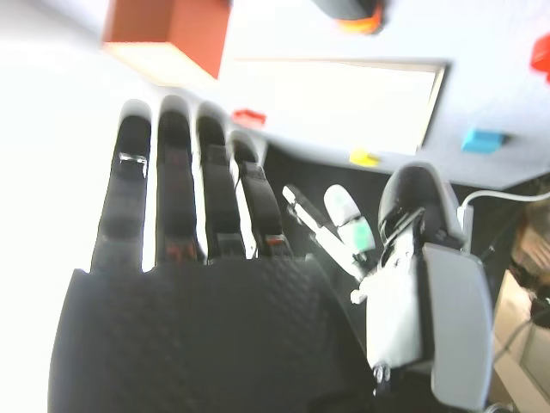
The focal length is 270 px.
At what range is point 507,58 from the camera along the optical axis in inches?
8.14

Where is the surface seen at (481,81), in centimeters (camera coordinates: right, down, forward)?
(19.2, -12.5, 24.6)

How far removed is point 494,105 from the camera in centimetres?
28.5

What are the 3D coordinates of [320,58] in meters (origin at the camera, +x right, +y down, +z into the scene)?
(0.043, -0.156, 0.267)

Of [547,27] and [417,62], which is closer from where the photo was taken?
[547,27]

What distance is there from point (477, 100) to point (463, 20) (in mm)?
135

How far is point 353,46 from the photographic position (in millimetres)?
237

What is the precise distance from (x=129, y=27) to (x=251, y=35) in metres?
0.11

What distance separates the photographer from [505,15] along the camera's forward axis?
167 mm

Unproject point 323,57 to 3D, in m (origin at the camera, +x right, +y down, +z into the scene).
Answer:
(0.045, -0.155, 0.265)

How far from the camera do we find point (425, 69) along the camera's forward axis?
0.815 ft

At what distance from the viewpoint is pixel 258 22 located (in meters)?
0.23

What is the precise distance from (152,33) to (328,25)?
0.14 m

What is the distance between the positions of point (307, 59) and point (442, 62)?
0.12 metres

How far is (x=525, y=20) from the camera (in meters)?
0.17

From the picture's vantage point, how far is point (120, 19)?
0.18 m

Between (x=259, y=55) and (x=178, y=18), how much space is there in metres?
0.13

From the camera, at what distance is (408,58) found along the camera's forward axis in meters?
0.24

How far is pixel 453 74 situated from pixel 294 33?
152mm
